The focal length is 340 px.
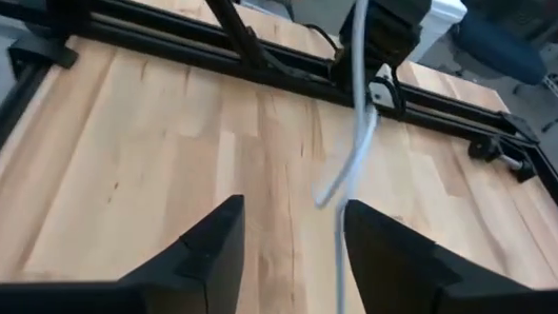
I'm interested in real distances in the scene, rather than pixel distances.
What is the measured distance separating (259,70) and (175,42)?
0.109m

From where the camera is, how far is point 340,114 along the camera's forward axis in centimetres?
47.5

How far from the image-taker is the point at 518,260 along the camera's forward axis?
16.91 inches

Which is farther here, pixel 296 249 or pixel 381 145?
pixel 381 145

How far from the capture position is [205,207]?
12.33 inches

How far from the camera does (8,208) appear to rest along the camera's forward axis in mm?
249

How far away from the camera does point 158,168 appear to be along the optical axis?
0.319 metres

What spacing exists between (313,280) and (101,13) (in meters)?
0.394

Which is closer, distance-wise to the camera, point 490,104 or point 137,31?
point 137,31

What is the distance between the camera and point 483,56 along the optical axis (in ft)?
5.696

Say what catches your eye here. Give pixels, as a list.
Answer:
- white cord (357,142)

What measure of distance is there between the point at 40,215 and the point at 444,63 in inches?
88.71

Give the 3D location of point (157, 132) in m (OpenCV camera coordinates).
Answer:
(-0.124, -0.025, 0.343)

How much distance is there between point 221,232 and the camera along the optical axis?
0.078 metres

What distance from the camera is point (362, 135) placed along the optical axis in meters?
0.450

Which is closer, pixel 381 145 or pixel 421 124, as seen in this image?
pixel 381 145

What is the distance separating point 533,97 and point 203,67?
10.472 ft

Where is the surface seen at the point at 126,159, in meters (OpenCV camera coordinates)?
(-0.142, 0.002, 0.311)
